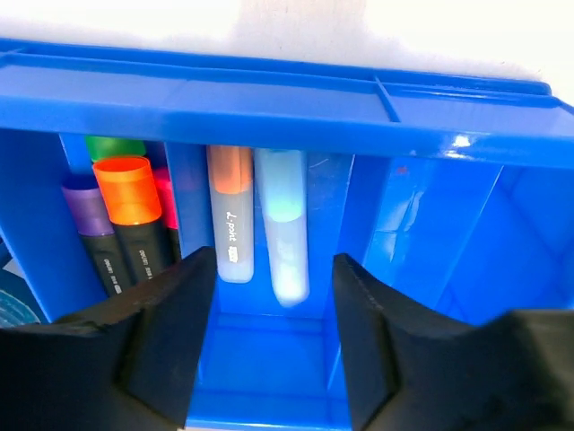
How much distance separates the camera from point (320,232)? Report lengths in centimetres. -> 22.1 centimetres
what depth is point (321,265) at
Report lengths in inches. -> 9.4 inches
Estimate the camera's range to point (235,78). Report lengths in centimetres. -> 14.5 centimetres
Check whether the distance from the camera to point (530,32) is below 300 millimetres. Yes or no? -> yes
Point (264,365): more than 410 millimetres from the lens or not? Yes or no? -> no
